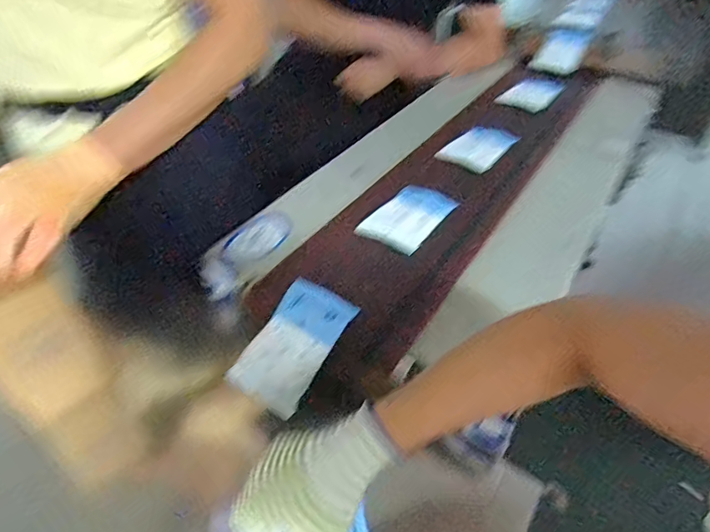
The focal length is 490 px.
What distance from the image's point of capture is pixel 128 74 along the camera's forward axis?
1.877 feet

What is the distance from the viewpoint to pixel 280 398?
1.699 ft

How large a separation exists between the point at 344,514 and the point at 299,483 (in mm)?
40

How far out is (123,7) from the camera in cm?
52.9

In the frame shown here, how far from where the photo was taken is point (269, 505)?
36.6cm

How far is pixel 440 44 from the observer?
1.089 meters

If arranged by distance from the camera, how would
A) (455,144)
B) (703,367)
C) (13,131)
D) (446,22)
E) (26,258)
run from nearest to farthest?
(703,367) → (26,258) → (13,131) → (455,144) → (446,22)

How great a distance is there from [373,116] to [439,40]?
23.5 cm

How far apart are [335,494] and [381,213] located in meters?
0.408

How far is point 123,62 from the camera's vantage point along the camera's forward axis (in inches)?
22.23

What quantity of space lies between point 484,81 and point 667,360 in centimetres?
87.5

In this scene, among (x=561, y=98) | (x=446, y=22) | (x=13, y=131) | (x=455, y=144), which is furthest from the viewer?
(x=446, y=22)

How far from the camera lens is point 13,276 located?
17.67 inches

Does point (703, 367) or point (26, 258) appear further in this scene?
point (26, 258)

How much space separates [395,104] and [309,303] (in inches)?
32.03

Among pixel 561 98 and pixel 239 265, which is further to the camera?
pixel 561 98

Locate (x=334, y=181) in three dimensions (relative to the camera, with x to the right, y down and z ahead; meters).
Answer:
(-0.032, -0.142, 0.831)

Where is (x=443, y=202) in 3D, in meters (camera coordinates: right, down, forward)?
(0.128, -0.091, 0.702)

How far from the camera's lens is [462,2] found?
991 millimetres

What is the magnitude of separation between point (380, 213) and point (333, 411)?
29.4cm

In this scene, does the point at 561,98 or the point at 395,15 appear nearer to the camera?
the point at 561,98

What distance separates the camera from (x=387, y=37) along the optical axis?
45.02 inches

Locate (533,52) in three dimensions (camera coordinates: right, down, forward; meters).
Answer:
(0.452, -0.538, 1.223)
